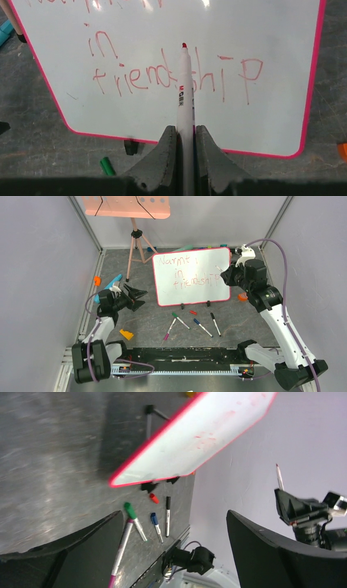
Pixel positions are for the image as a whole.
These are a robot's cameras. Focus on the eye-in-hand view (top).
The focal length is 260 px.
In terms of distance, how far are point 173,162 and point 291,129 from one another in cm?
29.4

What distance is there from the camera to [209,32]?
307mm

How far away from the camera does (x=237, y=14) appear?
28.5 cm

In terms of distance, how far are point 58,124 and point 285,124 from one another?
1.456 feet

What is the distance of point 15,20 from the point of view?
577mm

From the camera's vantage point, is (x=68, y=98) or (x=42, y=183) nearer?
(x=42, y=183)

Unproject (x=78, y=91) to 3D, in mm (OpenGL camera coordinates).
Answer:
(-159, 11, -438)

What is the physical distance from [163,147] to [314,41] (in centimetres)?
24.2

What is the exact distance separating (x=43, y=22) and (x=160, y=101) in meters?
0.206

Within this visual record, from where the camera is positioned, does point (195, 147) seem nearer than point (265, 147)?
Yes

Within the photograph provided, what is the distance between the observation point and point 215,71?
13.09 inches

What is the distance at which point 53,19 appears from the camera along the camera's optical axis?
1.237 ft

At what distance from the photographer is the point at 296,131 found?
13.15 inches

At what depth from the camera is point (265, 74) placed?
0.309m

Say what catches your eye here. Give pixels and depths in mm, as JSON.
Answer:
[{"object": "thin white red-tipped marker", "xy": [184, 85], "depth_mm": 156}]

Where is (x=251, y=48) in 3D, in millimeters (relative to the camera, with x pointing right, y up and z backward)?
(94, 60, -299)

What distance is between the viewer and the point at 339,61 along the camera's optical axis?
1.306 feet

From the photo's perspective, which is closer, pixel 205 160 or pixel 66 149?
pixel 205 160
